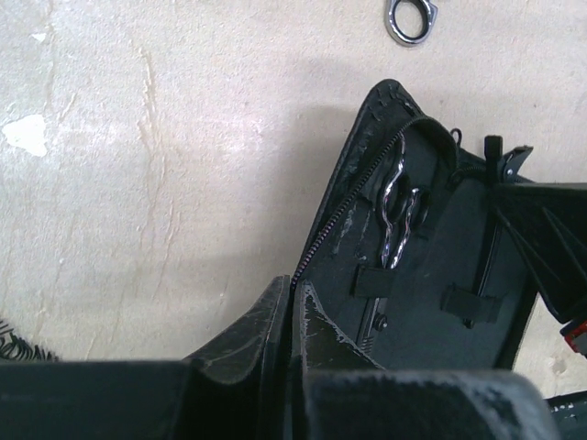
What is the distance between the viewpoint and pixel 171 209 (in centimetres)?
19.5

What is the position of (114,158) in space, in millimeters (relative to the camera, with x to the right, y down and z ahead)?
(-83, -29, 186)

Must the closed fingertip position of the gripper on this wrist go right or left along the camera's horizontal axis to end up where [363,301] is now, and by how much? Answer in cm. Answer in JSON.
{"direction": "right", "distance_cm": 3.5}

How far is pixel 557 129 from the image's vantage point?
24.5cm

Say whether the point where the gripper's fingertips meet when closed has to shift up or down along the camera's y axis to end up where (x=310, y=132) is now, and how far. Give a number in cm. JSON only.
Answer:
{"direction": "up", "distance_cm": 7.1}

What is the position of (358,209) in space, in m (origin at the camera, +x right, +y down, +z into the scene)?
(0.030, -0.005, 0.180)

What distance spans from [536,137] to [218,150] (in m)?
0.20

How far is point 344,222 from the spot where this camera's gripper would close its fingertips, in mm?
42

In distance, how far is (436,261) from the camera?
22.0 centimetres

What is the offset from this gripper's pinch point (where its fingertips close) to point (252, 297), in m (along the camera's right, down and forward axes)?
(-0.021, 0.016, 0.062)

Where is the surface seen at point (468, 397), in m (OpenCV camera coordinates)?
(0.014, 0.014, 0.031)

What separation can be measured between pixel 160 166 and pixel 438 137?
0.14m

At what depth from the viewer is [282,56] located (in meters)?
0.20

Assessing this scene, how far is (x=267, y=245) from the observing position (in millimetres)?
209

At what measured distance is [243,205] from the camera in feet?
0.67

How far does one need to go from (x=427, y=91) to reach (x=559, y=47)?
0.10 m

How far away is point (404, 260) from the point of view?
0.684 ft

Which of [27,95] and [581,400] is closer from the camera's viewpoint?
[27,95]

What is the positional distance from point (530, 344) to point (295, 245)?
18.6cm

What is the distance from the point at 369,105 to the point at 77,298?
161mm

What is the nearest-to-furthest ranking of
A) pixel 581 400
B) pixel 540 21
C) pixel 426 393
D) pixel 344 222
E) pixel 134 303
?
pixel 426 393 → pixel 344 222 → pixel 134 303 → pixel 540 21 → pixel 581 400

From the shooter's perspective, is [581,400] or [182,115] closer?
[182,115]

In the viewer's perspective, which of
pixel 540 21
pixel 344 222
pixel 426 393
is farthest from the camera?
pixel 540 21

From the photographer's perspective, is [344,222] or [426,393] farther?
[344,222]

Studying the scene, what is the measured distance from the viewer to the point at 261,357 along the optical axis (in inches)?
3.07

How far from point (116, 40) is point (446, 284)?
210 millimetres

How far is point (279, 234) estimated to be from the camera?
210 millimetres
